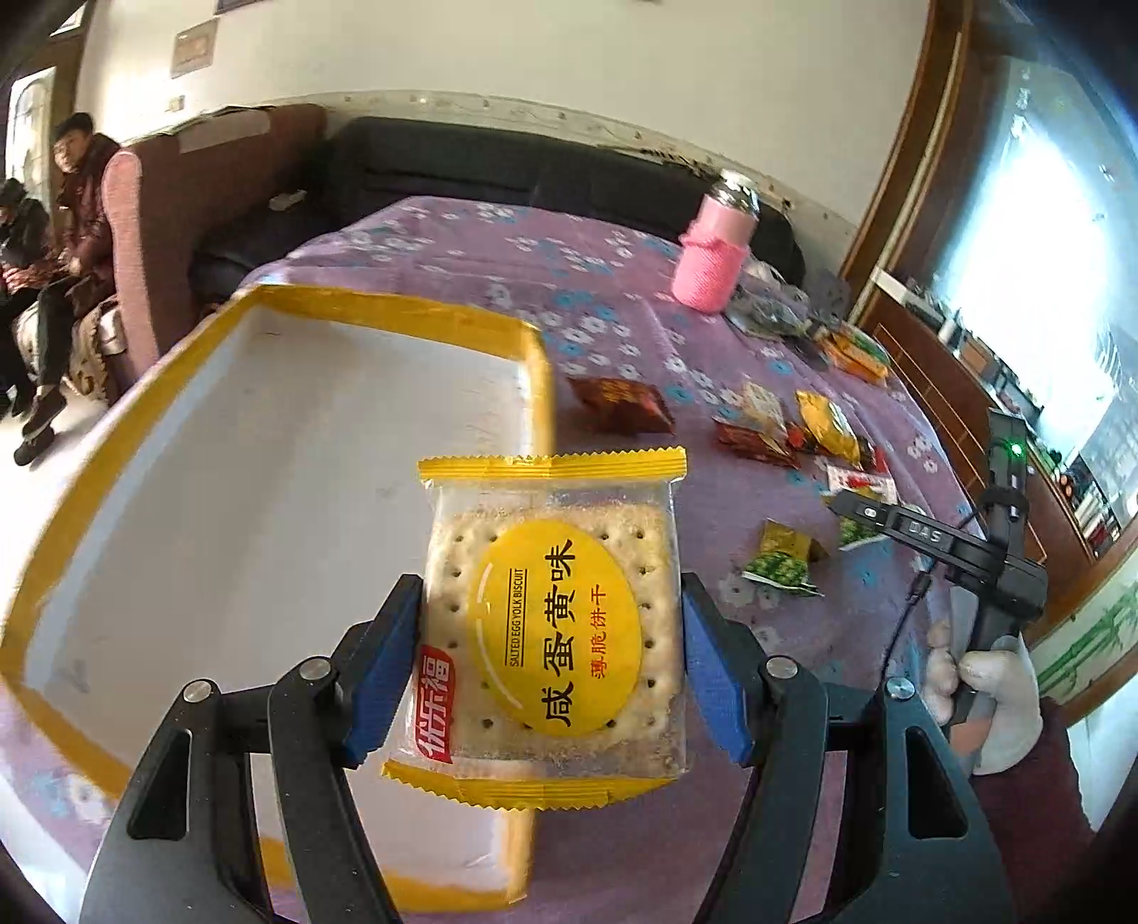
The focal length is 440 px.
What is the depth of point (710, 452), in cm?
31.0
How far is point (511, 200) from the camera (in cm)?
130.1
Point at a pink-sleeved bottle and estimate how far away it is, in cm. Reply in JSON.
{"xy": [717, 242], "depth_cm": 43.9}
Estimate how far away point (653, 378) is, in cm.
35.8
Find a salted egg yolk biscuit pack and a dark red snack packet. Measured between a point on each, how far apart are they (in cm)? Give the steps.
Salted egg yolk biscuit pack: pixel (547, 684), depth ~ 9.3 cm
Dark red snack packet: pixel (630, 409), depth ~ 28.0 cm
Difference in the image plane ~ 10.3 cm
Depth difference = 28.0 - 9.3 = 18.7 cm
Total distance = sqrt(difference in the image plane**2 + depth difference**2) = sqrt(10.3**2 + 18.7**2) = 21.3 cm
